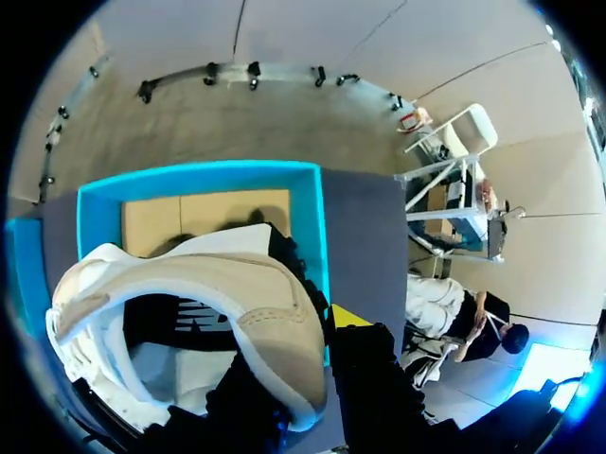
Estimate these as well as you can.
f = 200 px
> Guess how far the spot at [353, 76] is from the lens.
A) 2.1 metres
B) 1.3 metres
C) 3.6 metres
B) 1.3 metres
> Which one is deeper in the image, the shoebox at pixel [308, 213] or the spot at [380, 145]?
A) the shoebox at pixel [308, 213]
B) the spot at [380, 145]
B) the spot at [380, 145]
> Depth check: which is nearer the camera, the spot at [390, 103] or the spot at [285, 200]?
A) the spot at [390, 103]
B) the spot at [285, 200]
B) the spot at [285, 200]
